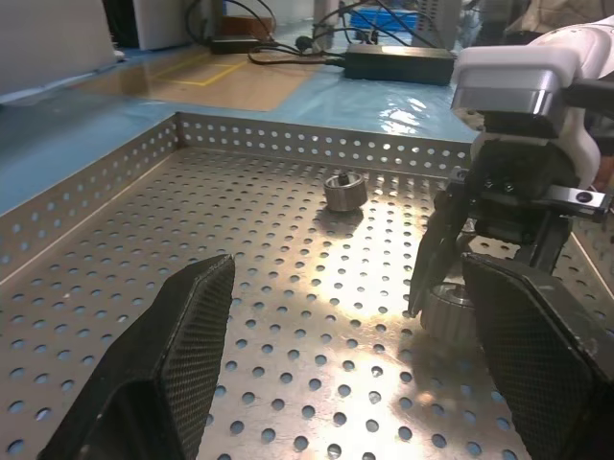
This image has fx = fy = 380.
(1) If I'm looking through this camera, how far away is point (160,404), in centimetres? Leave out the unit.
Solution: 6.0
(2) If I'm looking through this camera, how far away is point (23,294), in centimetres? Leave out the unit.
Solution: 23.4
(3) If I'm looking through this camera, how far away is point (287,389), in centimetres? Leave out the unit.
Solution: 18.5
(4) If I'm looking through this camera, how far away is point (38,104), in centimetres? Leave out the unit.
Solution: 54.5
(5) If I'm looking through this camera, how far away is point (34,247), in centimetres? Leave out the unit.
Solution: 26.1
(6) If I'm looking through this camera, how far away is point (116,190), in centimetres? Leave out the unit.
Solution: 33.4
